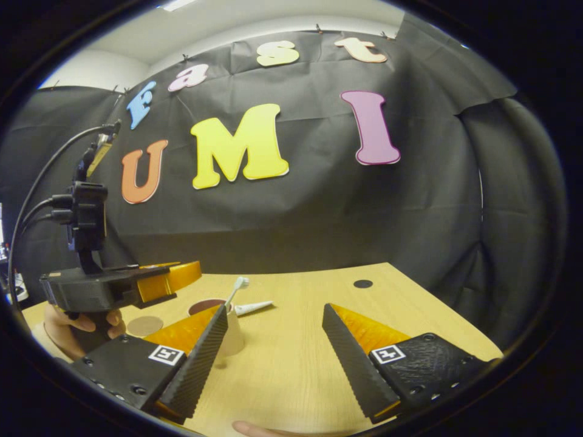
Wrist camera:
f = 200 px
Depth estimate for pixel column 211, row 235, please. 635 mm
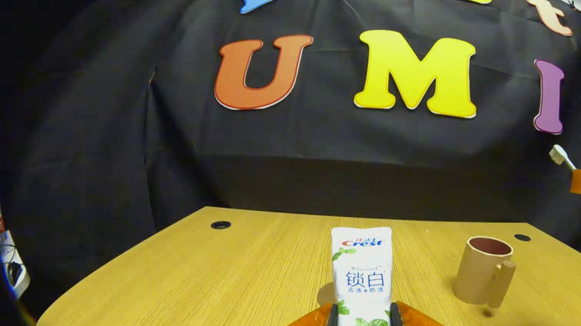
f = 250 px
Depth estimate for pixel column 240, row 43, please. 683 mm
